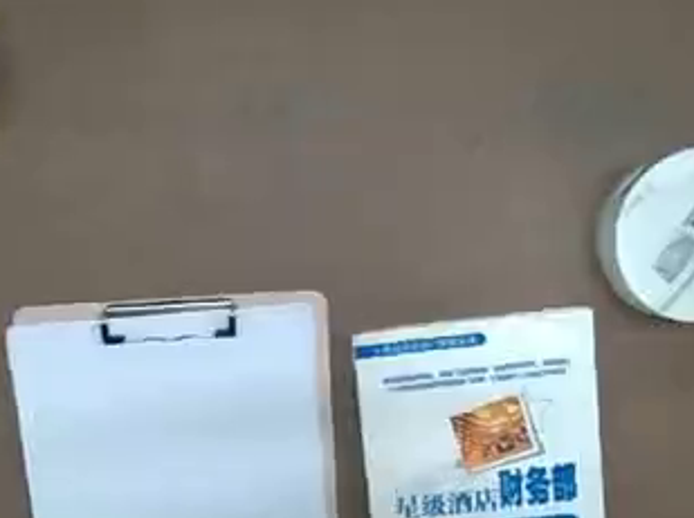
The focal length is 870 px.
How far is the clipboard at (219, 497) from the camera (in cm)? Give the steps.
Physical size ~ 22.3 cm
Endpoints: (31, 509), (334, 490)
Size in the image = sqrt((334 - 31)**2 + (509 - 490)**2) = 304 px
Depth = focal length * physical size / size in the image = 870 * 22.3 / 304 = 63.8 cm
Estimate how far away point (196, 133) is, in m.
0.599
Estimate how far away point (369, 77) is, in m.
0.594
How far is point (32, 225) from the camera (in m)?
0.608
